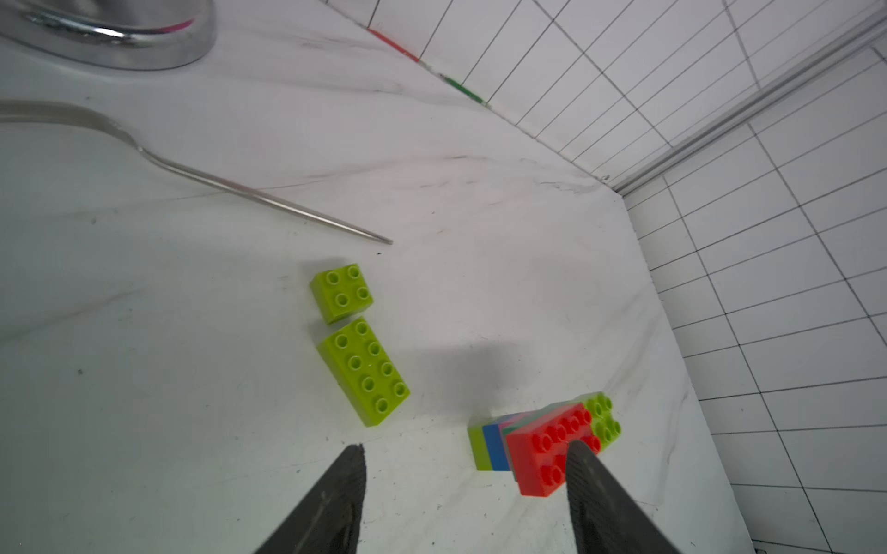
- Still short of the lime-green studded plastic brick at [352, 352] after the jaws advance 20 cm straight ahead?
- no
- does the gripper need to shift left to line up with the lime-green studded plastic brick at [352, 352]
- yes
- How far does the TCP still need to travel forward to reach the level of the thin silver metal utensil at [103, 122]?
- Looks like 14.5 cm.
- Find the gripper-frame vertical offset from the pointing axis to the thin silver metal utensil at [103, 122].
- For the arm to point straight at the thin silver metal utensil at [103, 122], its up/down shift in the gripper's own frame is 8.2 cm up.
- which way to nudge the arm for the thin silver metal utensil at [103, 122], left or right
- That's left.
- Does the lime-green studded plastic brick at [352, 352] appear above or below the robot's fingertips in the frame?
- The lime-green studded plastic brick at [352, 352] appears above the robot's fingertips in the frame.
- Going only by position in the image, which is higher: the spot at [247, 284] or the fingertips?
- In the image, the spot at [247, 284] appears higher than the fingertips.
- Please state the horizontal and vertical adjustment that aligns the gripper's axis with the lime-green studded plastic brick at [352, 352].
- Go 7.3 cm to the left and 5.2 cm down.
